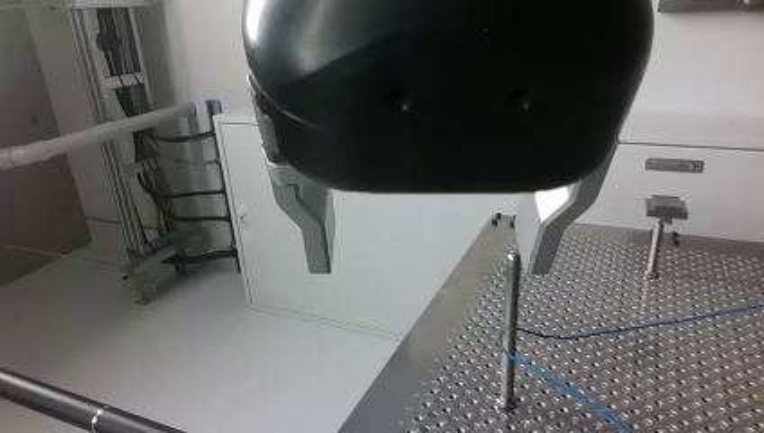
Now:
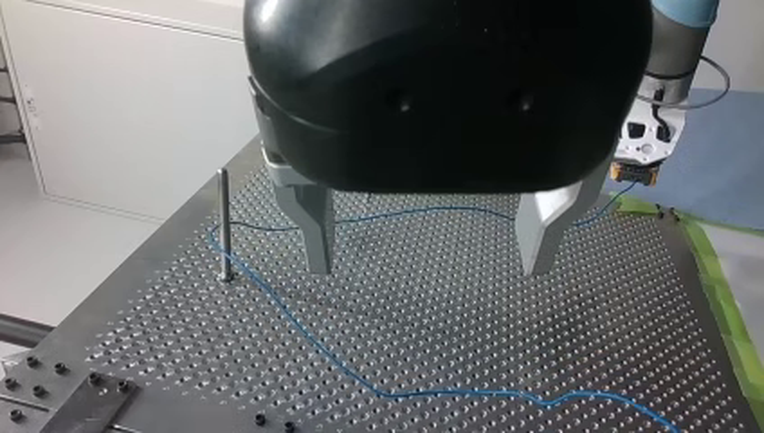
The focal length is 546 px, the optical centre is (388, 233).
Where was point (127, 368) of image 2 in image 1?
out of view
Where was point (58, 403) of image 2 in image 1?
out of view
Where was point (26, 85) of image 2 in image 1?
[240, 202]
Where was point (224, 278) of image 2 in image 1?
[504, 406]
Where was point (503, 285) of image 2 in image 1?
out of view
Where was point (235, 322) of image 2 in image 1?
out of view
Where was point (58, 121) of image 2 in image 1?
[266, 233]
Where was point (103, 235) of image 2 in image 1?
[305, 344]
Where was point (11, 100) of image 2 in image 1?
[226, 218]
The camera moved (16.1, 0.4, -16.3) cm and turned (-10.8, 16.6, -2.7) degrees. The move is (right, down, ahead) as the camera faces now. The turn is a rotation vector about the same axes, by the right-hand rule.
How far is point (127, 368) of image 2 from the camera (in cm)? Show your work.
Same point in image 1: out of view, so can't triangulate
Estimated depth ≈ 56.9 cm
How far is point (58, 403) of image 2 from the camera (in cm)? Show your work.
Same point in image 1: out of view, so can't triangulate
Estimated depth ≈ 52.2 cm
